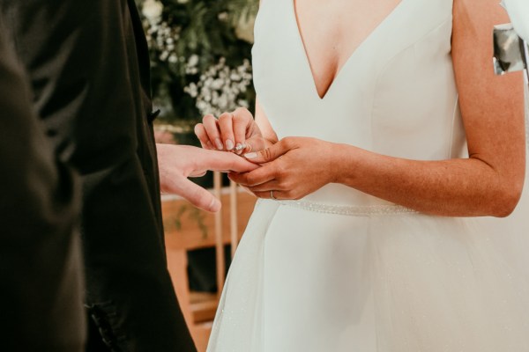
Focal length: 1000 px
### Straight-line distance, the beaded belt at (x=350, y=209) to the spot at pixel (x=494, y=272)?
The direct distance between the beaded belt at (x=350, y=209) and the spot at pixel (x=494, y=272) works out to 25.7cm.

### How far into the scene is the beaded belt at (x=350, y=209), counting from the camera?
The distance between the camera and the beaded belt at (x=350, y=209) comes out to 164.9cm.

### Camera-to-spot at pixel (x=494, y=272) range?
The camera is separated from the spot at pixel (x=494, y=272) by 164.0cm.

